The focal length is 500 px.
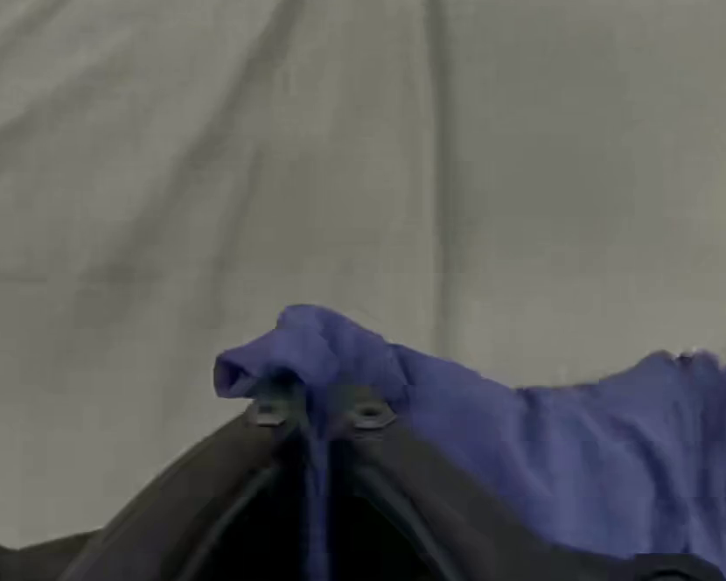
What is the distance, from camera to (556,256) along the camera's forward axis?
216mm

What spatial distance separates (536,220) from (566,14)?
7.89 inches

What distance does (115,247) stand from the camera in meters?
0.17

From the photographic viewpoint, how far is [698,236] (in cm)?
24.2

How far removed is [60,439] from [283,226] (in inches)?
4.55

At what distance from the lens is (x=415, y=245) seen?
20.3cm

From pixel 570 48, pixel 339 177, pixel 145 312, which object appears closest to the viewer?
pixel 145 312

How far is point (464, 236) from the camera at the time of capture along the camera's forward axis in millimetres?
210

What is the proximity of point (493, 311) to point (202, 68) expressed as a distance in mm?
176

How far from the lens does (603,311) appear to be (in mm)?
210

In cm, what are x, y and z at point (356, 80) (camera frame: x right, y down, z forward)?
(-0.3, -10.4, 23.4)

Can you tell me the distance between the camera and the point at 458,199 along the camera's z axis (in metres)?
0.22

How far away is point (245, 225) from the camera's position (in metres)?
0.19

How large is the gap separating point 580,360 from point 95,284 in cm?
18.7

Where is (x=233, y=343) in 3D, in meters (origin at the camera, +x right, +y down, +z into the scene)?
(-0.045, 0.020, 0.172)

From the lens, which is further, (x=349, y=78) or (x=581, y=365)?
(x=349, y=78)

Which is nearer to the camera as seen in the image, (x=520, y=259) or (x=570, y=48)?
(x=520, y=259)

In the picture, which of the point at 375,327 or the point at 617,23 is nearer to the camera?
the point at 375,327

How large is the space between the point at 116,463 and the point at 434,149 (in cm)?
18.6

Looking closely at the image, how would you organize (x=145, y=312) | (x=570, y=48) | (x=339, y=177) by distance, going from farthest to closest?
(x=570, y=48) → (x=339, y=177) → (x=145, y=312)

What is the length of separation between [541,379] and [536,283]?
1.69 inches

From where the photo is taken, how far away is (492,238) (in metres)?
0.21

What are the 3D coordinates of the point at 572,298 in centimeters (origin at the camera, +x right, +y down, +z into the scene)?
(9.1, 0.7, 20.9)
